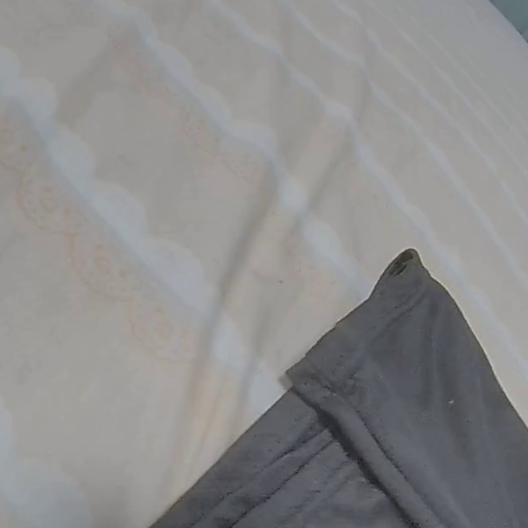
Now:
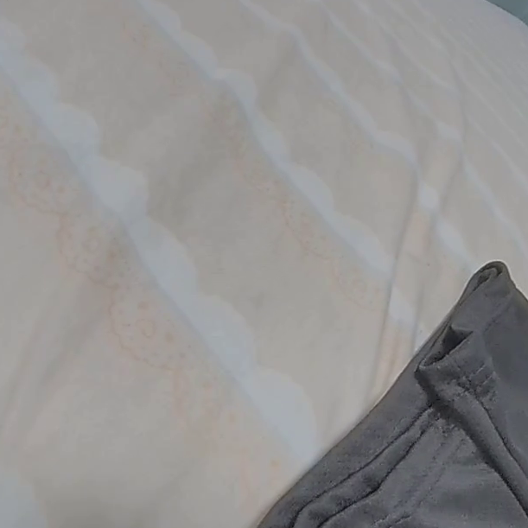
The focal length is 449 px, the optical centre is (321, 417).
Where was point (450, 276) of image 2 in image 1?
[317, 291]
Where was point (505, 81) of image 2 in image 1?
[436, 46]
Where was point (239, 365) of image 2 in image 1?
out of view
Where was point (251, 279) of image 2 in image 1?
[14, 348]
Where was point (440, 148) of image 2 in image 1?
[322, 130]
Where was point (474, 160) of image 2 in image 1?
[372, 139]
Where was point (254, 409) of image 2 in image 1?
[10, 511]
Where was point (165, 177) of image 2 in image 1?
out of view
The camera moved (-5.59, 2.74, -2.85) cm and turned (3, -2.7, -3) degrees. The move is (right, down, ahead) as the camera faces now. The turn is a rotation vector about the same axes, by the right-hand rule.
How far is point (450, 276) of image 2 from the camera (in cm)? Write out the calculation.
Same point in image 1: (317, 291)
Lens distortion: too large to triangulate
Depth ≈ 21.0 cm
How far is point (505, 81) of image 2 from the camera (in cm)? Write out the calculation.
Same point in image 1: (436, 46)
Lens distortion: too large to triangulate
Depth ≈ 43.3 cm
